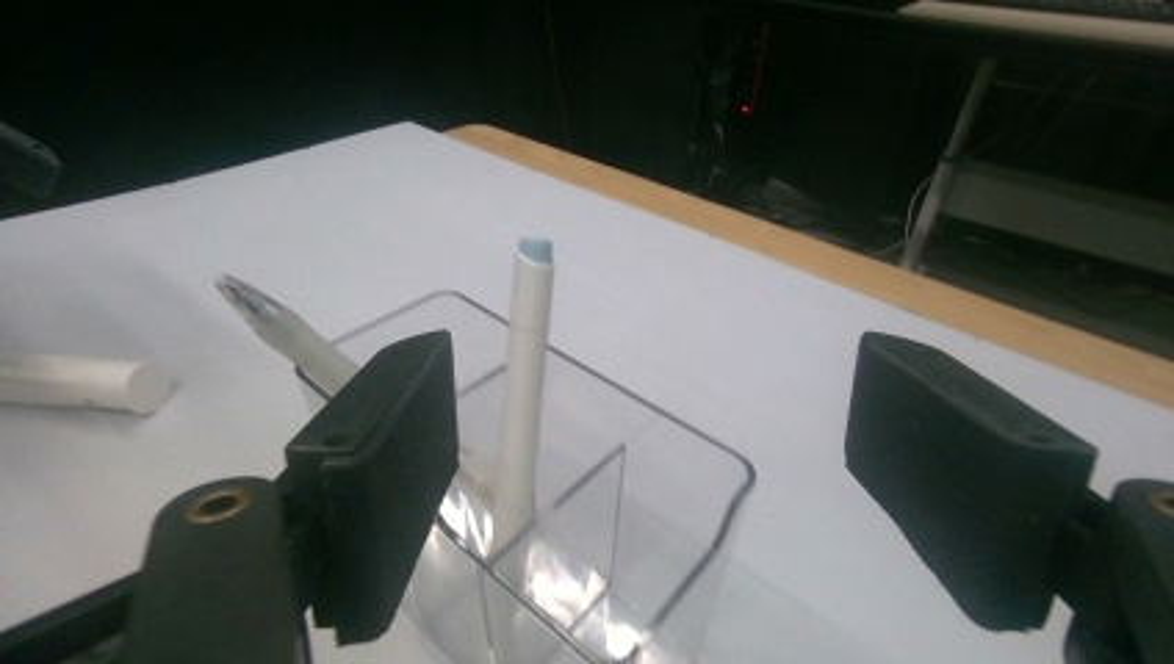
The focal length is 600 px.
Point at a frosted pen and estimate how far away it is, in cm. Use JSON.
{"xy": [67, 380], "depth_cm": 28.8}
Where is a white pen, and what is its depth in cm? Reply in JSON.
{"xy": [278, 325], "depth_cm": 16.5}
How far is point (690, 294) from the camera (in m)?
0.412
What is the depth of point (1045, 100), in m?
1.551
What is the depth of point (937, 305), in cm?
44.3
